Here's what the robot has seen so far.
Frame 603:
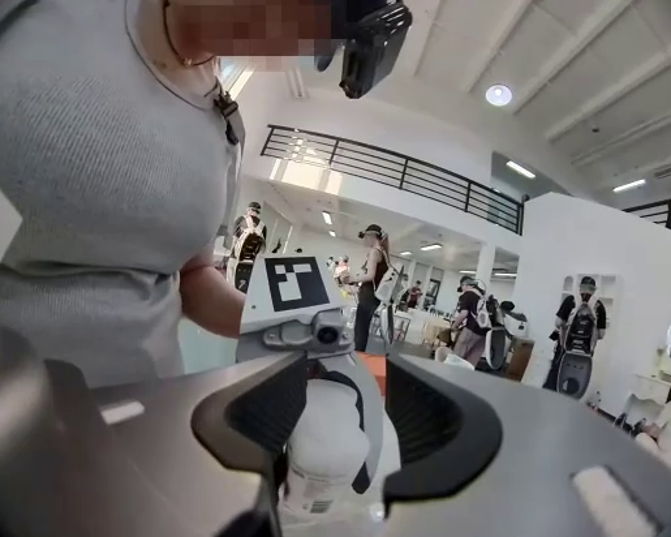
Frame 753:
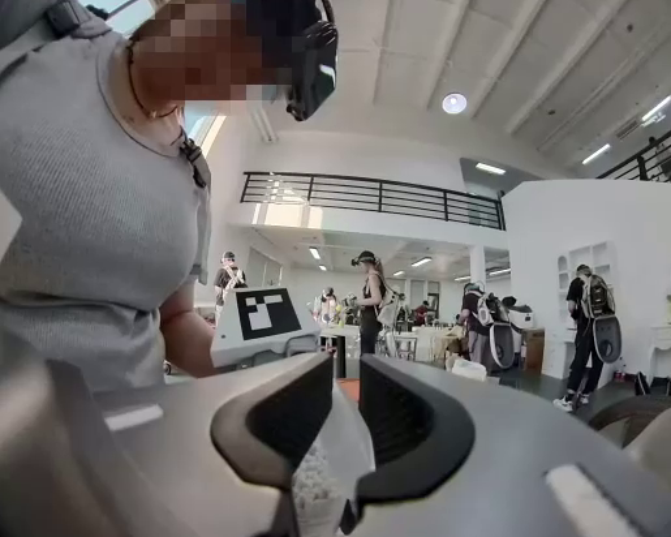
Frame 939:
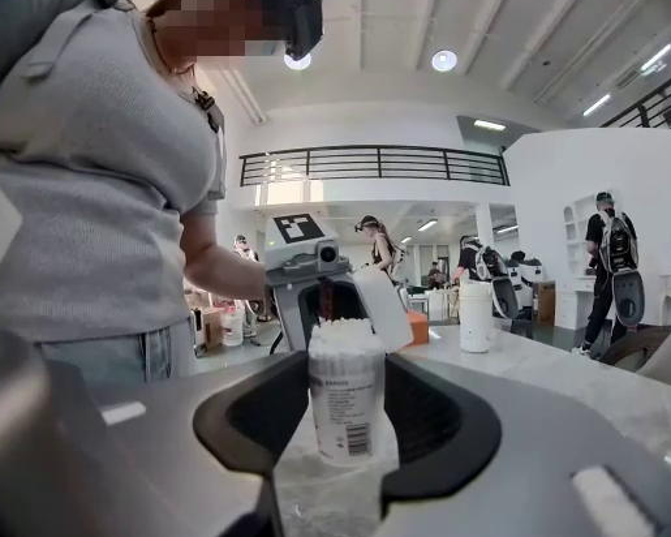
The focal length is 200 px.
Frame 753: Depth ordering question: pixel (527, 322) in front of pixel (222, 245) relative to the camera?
yes
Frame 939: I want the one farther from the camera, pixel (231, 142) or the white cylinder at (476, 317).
pixel (231, 142)
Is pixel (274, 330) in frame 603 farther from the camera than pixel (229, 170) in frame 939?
no
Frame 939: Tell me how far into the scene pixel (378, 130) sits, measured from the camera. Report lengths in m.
3.74 meters
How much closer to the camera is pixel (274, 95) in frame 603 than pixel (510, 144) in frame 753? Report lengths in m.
0.64 meters
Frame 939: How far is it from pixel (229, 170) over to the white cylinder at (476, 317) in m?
4.72 meters
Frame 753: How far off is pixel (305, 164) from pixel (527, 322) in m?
5.51 meters
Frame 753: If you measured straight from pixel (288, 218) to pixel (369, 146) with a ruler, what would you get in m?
2.61 meters
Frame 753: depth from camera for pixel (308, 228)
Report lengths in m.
3.82 meters
